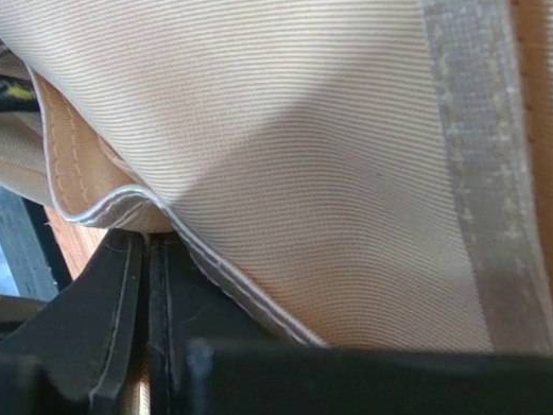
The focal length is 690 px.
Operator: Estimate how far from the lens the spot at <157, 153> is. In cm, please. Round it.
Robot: 12 cm
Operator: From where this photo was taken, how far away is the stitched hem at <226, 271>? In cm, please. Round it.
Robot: 11 cm
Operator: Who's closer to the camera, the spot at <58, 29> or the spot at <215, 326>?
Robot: The spot at <215, 326>
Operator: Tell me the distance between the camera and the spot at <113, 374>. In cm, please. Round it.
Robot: 7 cm
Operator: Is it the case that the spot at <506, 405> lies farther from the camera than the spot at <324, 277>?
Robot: No
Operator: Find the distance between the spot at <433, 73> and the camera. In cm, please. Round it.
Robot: 8 cm
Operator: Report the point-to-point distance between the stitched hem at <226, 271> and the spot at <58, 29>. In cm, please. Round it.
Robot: 6 cm
